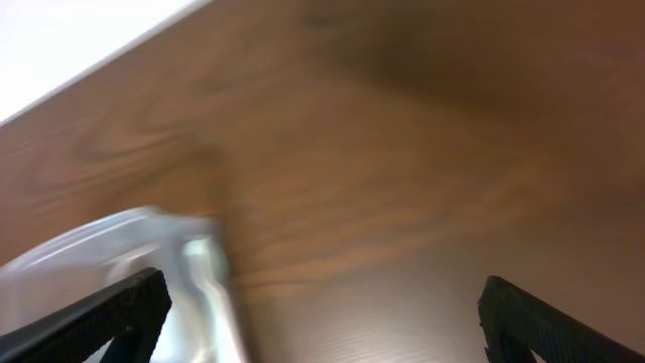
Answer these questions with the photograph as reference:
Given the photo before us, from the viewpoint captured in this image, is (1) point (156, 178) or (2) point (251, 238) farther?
(1) point (156, 178)

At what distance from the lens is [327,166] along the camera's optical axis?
1.057 ft

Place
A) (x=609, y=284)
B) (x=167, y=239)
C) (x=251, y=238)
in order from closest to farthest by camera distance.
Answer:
(x=609, y=284) → (x=251, y=238) → (x=167, y=239)

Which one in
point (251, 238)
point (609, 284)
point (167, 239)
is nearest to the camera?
point (609, 284)

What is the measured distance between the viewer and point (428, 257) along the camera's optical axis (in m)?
0.287

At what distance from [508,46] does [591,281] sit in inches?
8.03

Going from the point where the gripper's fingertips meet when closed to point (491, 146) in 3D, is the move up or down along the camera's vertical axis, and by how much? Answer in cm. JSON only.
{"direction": "up", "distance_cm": 6.4}

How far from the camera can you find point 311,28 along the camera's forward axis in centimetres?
34.2

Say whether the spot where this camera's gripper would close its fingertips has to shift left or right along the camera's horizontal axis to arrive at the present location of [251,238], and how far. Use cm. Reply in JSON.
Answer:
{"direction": "left", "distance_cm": 7.0}

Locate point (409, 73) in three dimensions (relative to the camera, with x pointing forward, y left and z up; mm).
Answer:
(308, -85, 101)

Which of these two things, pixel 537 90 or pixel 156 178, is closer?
pixel 537 90

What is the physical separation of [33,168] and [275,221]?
1.192ft

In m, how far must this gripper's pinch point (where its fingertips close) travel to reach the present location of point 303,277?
0.232

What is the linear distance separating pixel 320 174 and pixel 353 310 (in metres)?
0.131

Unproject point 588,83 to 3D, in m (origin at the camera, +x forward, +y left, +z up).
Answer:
(0.265, -0.220, 0.079)

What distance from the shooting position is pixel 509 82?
282 mm

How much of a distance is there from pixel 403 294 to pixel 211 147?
250mm

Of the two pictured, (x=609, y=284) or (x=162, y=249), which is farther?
(x=162, y=249)

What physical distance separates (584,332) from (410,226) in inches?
9.23

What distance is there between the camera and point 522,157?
0.274 metres

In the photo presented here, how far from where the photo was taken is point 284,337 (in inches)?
12.52

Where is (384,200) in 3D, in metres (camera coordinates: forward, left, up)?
(0.303, -0.060, -0.019)

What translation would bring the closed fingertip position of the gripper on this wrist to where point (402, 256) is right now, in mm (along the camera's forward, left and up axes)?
(199, -75, -34)

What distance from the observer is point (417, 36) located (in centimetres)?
30.9

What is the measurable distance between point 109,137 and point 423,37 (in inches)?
15.10

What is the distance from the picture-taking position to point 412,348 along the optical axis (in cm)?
28.4

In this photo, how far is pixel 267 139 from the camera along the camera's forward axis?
344 millimetres
